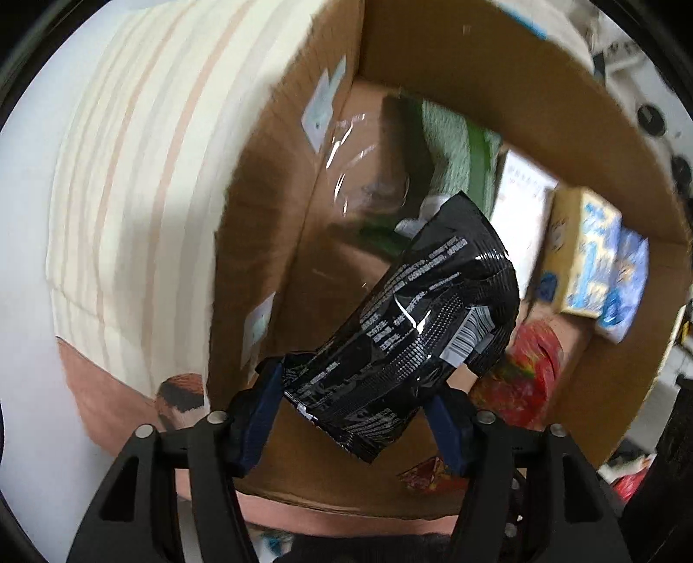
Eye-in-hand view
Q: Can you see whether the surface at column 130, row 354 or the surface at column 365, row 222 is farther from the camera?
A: The surface at column 130, row 354
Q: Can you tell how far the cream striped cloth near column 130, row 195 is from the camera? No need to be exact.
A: 15 cm
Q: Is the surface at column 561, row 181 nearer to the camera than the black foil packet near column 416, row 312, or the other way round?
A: The black foil packet near column 416, row 312
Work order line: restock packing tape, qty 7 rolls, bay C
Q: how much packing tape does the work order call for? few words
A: 7 rolls
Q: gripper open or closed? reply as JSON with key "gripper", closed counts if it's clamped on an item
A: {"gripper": "closed"}
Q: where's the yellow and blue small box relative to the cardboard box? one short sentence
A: The yellow and blue small box is inside the cardboard box.
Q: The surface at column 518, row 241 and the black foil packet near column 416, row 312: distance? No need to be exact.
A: 13 cm
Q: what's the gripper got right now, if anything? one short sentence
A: The gripper is holding a shiny black packet with white print on it.
